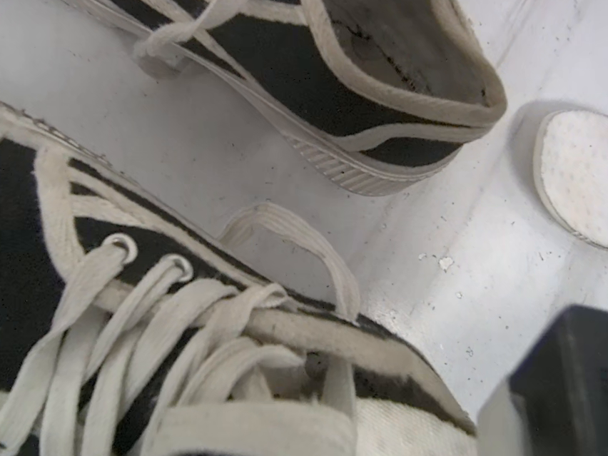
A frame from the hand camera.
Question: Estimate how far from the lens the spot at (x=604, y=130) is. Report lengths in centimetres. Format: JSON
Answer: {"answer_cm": 30.4}

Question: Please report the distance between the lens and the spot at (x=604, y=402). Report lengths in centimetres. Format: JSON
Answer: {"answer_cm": 8.8}

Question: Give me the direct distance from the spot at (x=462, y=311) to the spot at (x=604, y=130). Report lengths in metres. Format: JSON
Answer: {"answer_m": 0.136}

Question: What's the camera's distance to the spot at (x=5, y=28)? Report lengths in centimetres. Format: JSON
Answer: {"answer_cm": 16.9}

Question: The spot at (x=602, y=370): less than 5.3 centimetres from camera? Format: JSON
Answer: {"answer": false}

